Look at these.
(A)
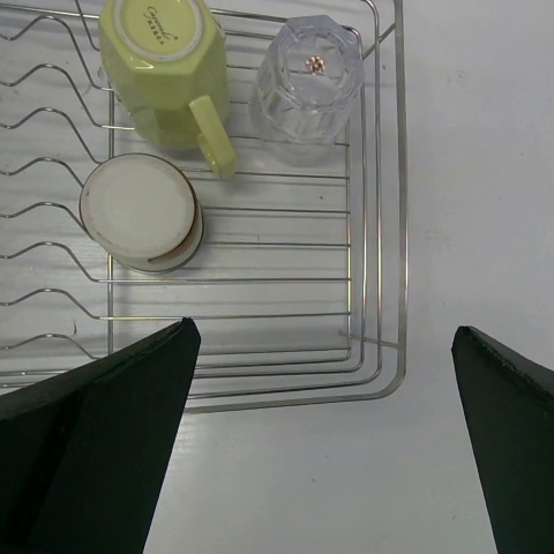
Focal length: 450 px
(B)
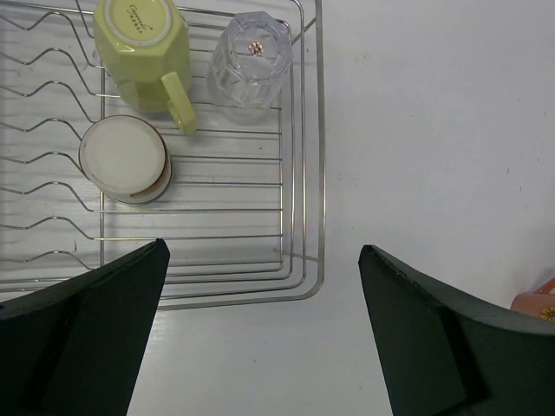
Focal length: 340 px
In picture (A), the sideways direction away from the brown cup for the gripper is right.
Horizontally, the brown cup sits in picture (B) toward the left.
